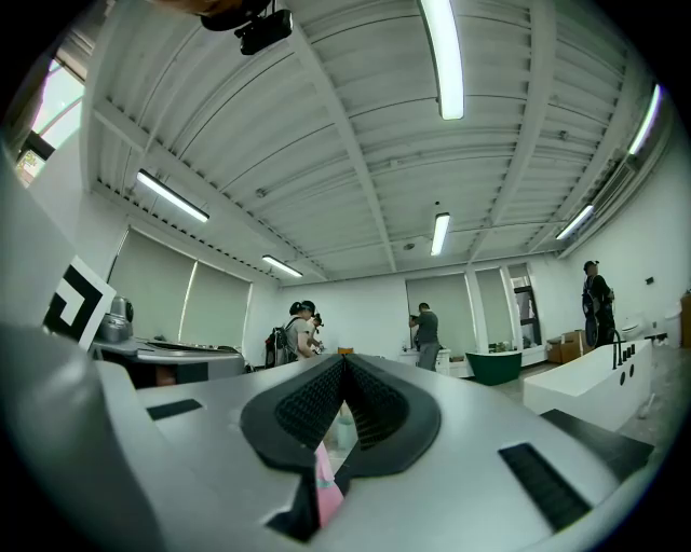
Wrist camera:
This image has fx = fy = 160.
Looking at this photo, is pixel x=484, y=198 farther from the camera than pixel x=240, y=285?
no

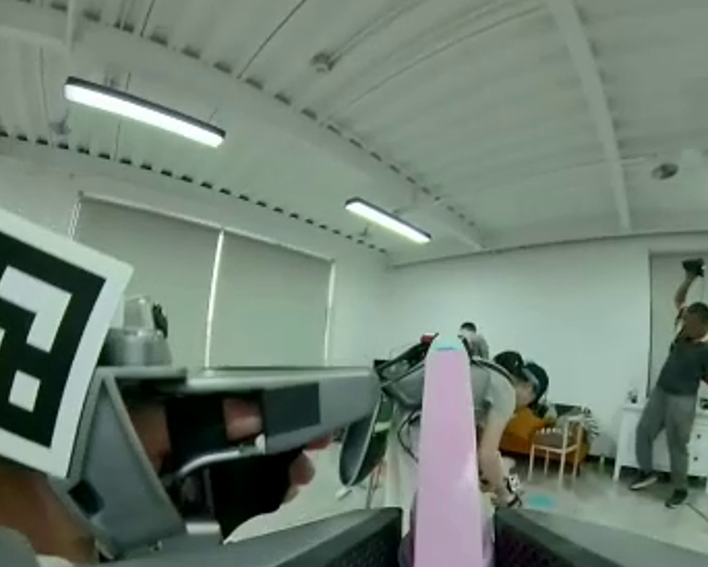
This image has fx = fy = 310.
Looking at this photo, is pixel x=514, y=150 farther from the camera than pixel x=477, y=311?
no

